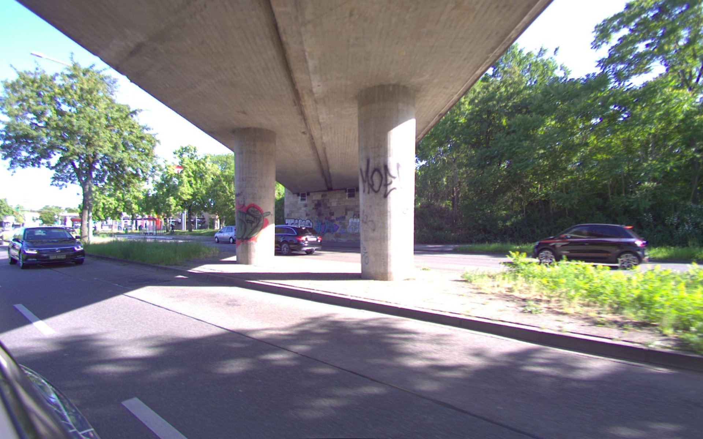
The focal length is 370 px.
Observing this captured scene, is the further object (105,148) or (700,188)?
(700,188)

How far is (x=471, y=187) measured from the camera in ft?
83.8

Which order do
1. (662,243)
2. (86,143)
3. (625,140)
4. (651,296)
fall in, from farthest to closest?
(625,140) → (86,143) → (662,243) → (651,296)

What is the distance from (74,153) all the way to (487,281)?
22350 millimetres

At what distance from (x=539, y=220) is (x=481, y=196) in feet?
14.4

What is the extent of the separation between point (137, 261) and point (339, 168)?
1093cm

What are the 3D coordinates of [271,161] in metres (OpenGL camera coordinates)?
(-2.45, 1.84, -12.05)

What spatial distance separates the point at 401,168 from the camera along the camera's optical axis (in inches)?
320

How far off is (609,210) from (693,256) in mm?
13349

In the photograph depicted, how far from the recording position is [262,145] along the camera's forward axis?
38.7 feet

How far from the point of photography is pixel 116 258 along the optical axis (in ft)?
48.2

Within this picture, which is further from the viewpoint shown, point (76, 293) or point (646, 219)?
point (646, 219)

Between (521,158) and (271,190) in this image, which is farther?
(521,158)

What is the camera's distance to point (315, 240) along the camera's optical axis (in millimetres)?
16113

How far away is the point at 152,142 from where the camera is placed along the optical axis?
24441 millimetres

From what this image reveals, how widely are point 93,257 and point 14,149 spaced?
11.1m

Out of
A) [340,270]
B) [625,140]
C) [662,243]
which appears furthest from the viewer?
[625,140]

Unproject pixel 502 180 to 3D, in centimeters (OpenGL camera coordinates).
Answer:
(1197, 278, -2794)

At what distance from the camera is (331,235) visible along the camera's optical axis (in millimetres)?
16768

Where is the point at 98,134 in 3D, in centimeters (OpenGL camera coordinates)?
(-1361, 451, -2009)

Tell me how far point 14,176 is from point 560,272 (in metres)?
27.9

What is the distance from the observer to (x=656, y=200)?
2091 centimetres

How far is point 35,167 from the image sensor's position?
22.4 meters
